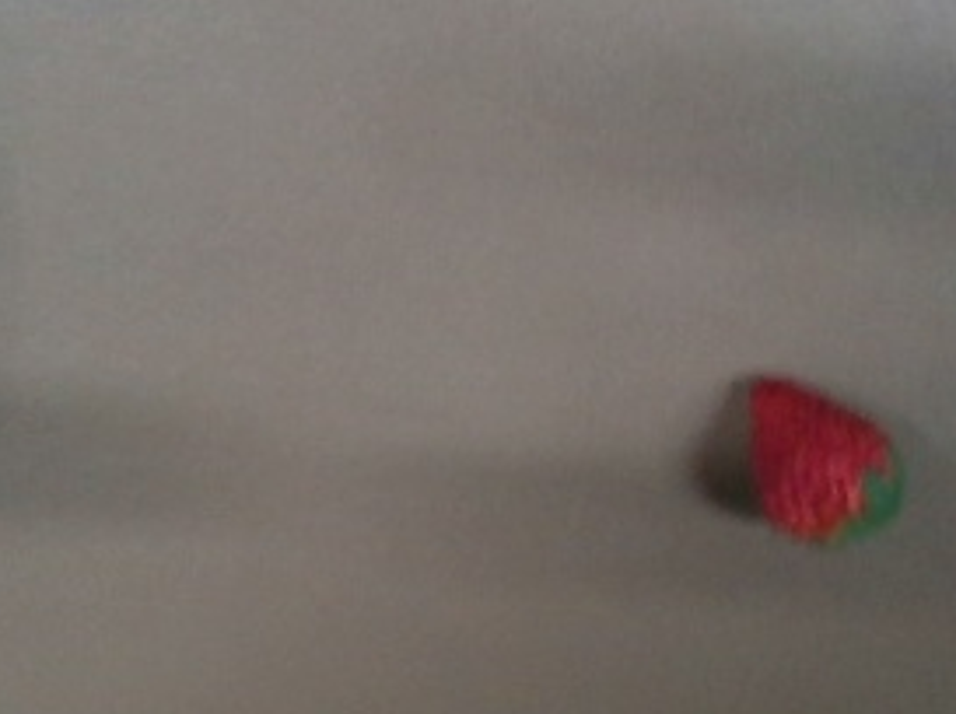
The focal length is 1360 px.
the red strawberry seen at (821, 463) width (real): 30mm
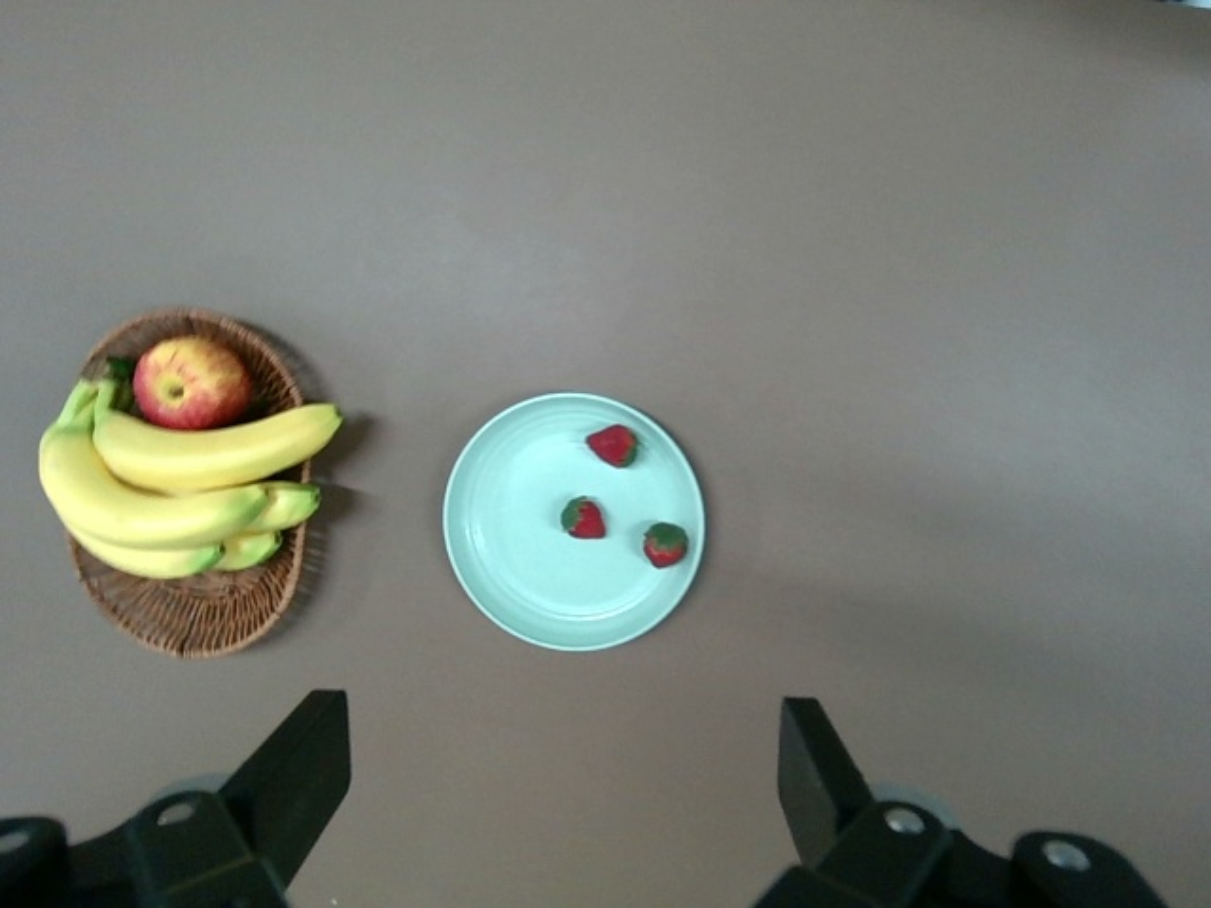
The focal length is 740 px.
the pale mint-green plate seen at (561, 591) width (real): 200mm
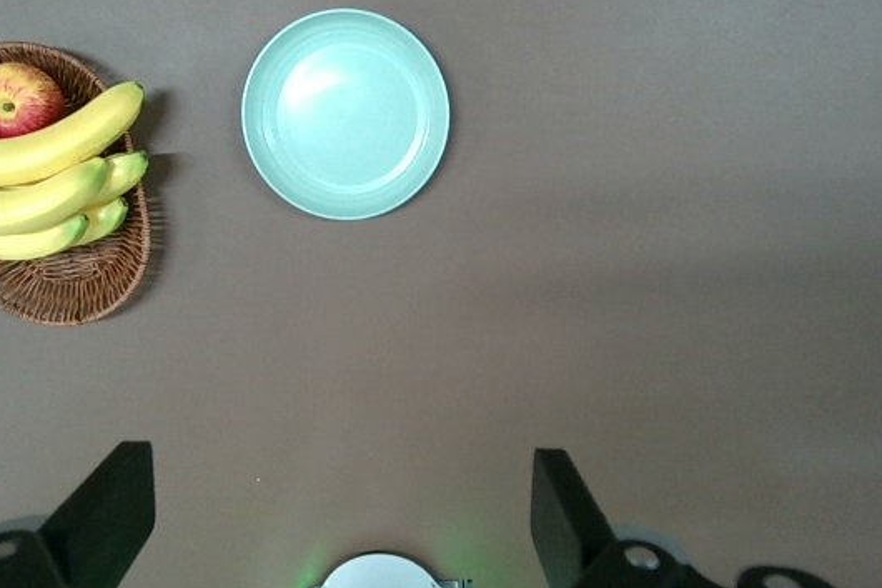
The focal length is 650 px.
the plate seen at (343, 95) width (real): 198mm
